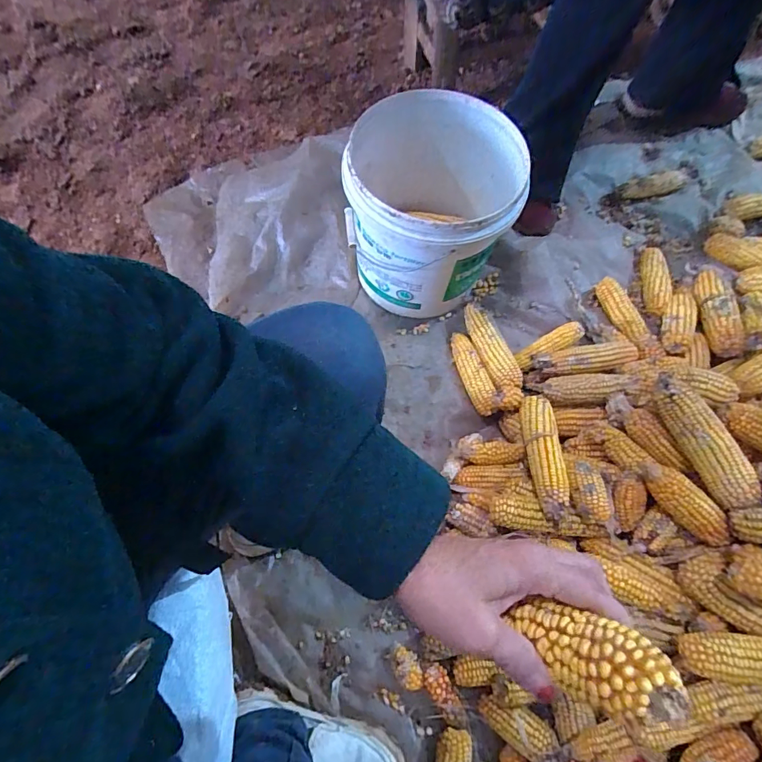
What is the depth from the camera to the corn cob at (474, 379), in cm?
75.6
